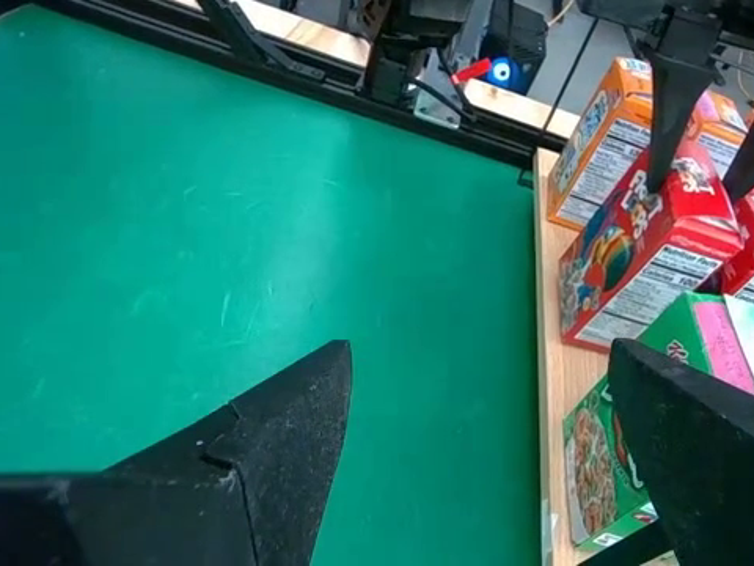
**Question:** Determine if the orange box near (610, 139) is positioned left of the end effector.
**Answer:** no

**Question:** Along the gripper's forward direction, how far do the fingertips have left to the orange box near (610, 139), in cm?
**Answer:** I'd say 28.7 cm.

